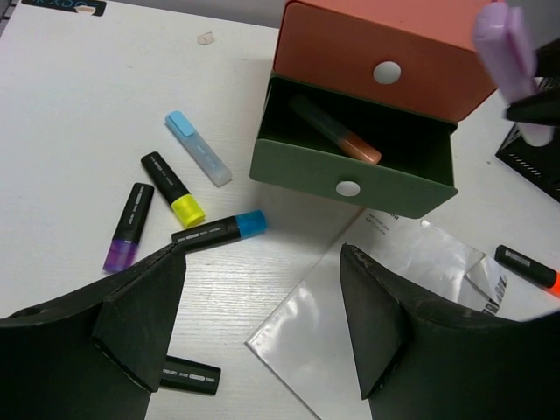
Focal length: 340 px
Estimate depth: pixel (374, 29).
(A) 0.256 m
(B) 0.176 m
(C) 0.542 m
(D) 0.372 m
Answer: (A) 0.256 m
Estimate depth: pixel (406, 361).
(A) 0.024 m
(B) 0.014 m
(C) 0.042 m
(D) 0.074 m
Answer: (D) 0.074 m
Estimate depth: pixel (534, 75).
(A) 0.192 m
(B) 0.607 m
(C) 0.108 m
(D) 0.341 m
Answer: (A) 0.192 m
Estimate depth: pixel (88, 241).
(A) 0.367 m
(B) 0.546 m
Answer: (A) 0.367 m
